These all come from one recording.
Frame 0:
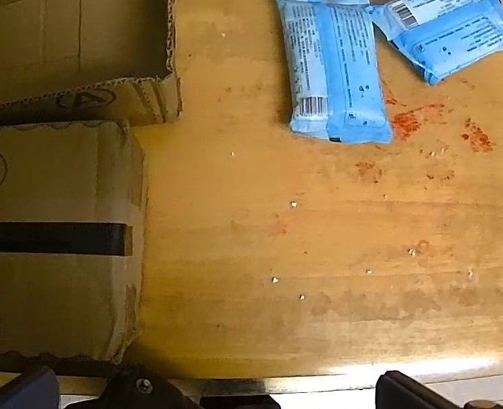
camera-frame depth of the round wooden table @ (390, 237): 35 centimetres
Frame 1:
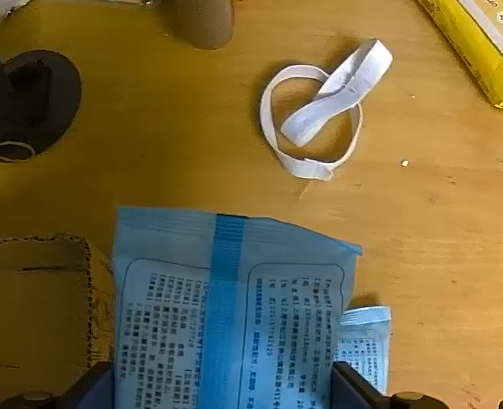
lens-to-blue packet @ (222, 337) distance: 13 centimetres
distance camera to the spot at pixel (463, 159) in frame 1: 31 centimetres
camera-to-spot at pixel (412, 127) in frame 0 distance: 36 centimetres
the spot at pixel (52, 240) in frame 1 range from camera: 23 centimetres
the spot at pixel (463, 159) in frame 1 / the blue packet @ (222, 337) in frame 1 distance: 24 centimetres
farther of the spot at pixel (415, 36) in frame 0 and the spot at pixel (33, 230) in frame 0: the spot at pixel (415, 36) in frame 0
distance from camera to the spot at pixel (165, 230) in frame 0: 34 centimetres
